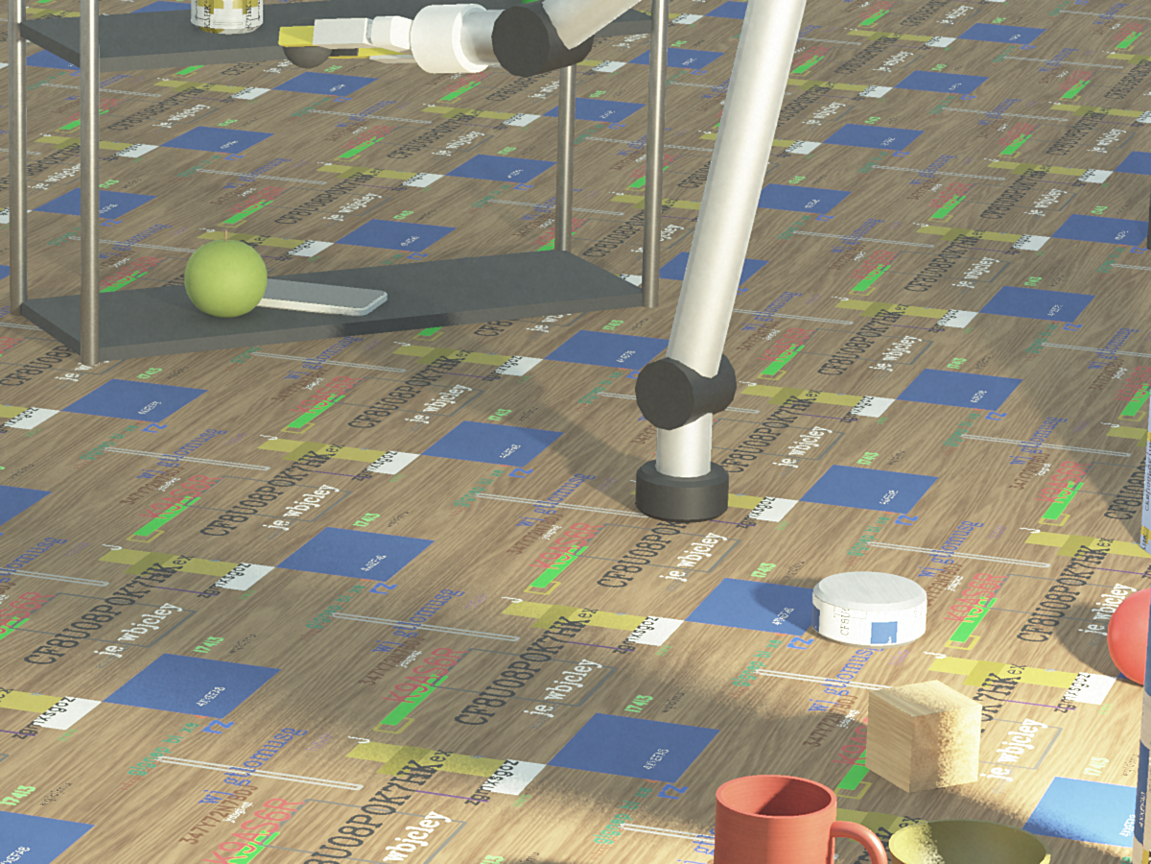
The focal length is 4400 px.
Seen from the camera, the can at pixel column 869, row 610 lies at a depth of 3.26 meters.
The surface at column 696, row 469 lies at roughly 3.56 meters from the camera.
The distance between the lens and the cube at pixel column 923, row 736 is 2.98 meters.
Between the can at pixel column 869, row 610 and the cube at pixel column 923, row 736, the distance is 0.29 meters.
